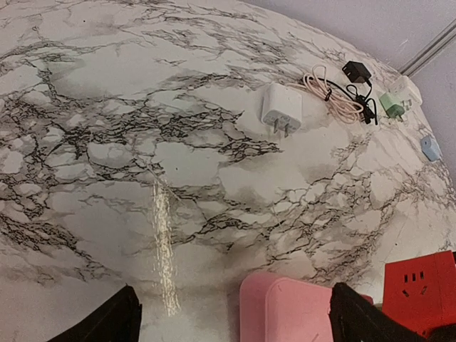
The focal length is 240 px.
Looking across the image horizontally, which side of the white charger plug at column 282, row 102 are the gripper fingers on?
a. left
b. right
a
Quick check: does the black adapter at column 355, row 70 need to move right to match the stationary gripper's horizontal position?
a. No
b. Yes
a
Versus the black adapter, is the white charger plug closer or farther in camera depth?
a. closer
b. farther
a
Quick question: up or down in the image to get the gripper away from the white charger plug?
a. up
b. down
b
